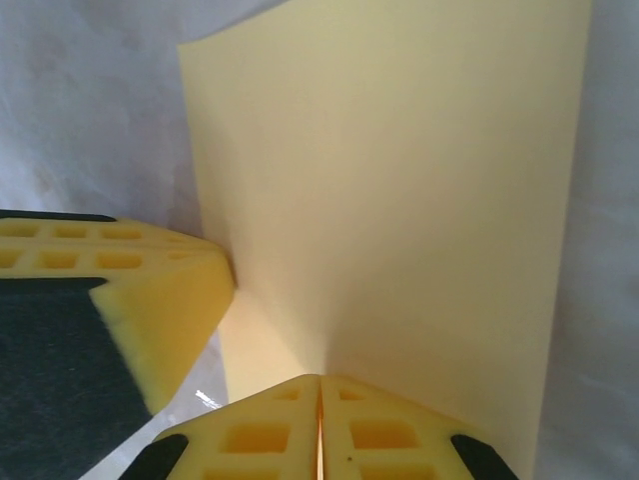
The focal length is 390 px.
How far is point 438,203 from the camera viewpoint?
0.245 ft

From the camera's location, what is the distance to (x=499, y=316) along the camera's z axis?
74 millimetres

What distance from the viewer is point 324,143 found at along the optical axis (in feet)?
0.277

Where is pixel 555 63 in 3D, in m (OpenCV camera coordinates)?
(0.036, -0.027, 0.059)

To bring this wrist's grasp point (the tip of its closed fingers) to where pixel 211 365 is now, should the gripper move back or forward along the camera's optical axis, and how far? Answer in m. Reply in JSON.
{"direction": "forward", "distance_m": 0.038}

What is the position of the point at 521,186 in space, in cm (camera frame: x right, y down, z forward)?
(3.4, -1.0, 6.6)

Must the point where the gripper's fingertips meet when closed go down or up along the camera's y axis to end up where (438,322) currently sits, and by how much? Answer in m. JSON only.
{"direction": "up", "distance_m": 0.019}

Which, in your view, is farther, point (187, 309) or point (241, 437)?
point (187, 309)

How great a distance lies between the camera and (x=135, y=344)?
0.259 ft

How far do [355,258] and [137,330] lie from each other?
48 millimetres

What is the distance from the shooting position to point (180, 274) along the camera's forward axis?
3.55 inches

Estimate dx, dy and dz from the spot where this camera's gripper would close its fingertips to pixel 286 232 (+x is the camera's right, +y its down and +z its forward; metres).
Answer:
(-0.009, -0.038, 0.004)

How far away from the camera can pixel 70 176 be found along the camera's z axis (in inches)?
5.85

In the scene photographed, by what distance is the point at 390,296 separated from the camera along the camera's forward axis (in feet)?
0.282

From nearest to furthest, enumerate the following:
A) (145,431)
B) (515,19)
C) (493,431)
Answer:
(515,19) < (493,431) < (145,431)

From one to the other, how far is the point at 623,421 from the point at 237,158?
9.6cm

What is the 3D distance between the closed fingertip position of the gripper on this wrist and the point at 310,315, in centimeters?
1.9

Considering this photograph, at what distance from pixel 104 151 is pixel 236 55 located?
6.8 cm

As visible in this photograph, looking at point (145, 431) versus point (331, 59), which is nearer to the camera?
point (331, 59)

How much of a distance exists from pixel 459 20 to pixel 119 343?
8.5 cm

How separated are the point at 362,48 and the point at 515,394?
0.073 m

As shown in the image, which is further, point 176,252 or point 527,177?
point 176,252

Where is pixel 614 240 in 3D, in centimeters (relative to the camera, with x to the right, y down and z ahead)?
(4.6, -0.1, 6.1)

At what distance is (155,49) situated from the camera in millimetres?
105

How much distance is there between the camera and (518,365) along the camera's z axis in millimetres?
75

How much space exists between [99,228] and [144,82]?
0.142 ft

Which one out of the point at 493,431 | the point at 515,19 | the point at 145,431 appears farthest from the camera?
the point at 145,431
